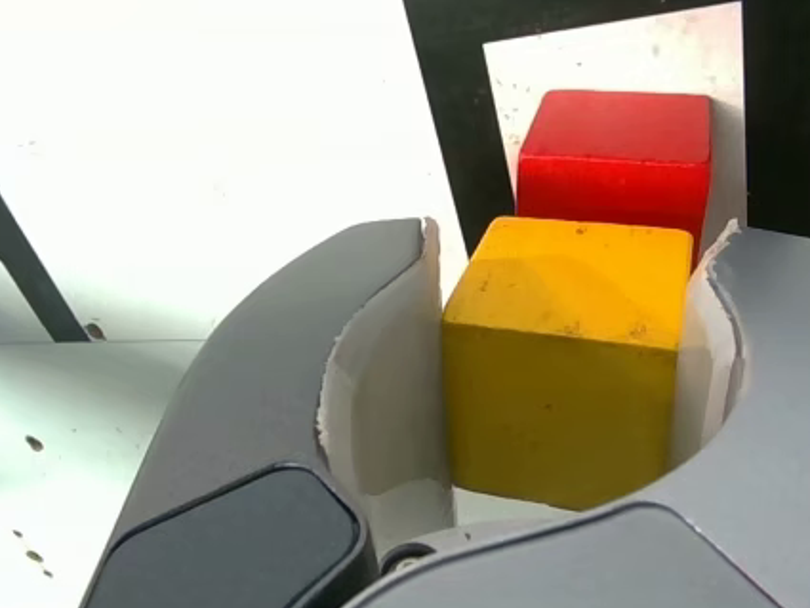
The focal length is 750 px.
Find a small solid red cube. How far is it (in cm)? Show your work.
Location: (608, 155)
Edge pixels: (522, 147), (708, 179)
Size in the image = sqrt((708 - 522)^2 + (179 - 147)^2) = 189 px
Actual size ≈ 3.9 cm
Distance = focal length * actual size / size in the image = 750 * 3.9 / 189 = 15.5 cm
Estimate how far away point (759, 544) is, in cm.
5.9
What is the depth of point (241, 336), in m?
0.091
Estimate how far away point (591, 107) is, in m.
0.176
